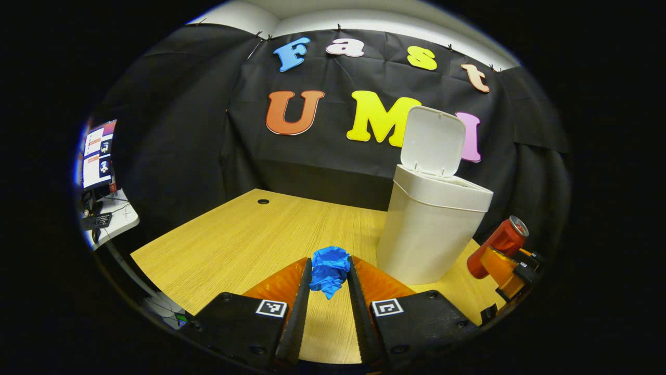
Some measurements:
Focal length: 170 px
Query: Please tell me the depth of the surface at (261, 263) as seen from the camera. Tell me briefly.
Result: Roughly 35.0 cm.
Query: What's the z-distance of the crumpled blue paper ball located at (329, 266) from the camera? Tell me briefly.
Result: Roughly 12.5 cm from the viewpoint.
Query: is the wooden tabletop located at (244, 239) behind the bin located at (432, 229) depth-wise
Result: yes
